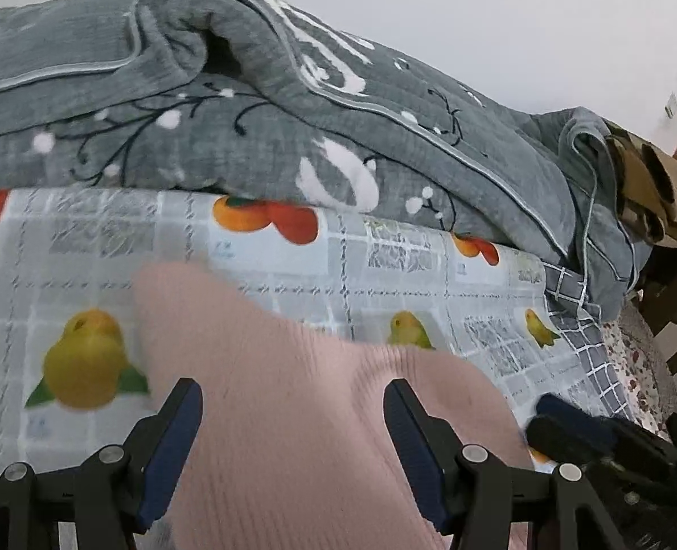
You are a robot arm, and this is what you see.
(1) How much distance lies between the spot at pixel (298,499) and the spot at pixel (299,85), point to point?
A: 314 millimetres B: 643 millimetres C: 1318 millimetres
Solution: A
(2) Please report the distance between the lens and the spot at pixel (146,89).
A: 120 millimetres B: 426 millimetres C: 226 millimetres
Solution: C
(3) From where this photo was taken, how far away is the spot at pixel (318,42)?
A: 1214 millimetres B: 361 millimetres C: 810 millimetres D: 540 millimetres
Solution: B
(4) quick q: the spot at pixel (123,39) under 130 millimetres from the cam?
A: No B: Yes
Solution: A
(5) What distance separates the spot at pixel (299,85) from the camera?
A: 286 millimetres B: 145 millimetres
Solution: A
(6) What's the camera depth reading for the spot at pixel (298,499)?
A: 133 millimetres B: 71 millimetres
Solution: A
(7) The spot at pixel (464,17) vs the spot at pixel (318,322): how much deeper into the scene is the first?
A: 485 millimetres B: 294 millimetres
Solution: B
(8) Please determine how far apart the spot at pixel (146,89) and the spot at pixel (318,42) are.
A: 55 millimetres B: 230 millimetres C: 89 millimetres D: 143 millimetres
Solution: B
